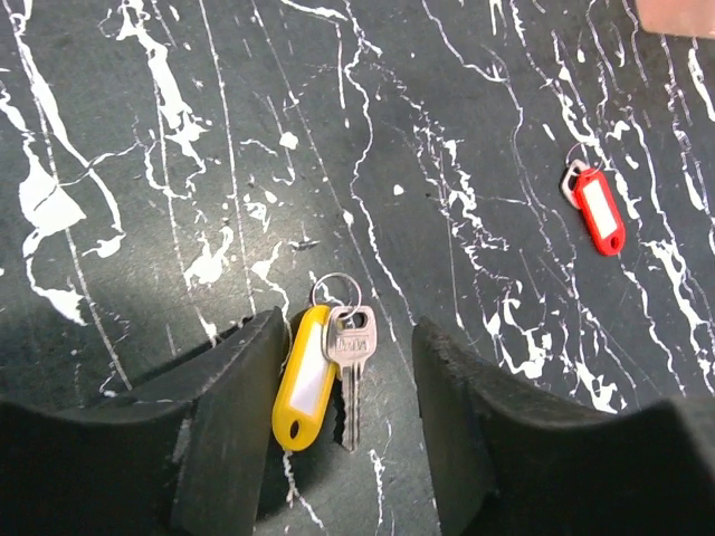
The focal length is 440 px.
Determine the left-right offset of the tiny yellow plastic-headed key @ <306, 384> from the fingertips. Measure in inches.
Left 0.5 in.
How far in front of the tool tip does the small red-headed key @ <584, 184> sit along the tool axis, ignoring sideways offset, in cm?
10.0 cm.
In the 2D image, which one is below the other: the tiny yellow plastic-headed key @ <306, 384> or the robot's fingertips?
The tiny yellow plastic-headed key @ <306, 384>.
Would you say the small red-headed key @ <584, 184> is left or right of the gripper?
Right.
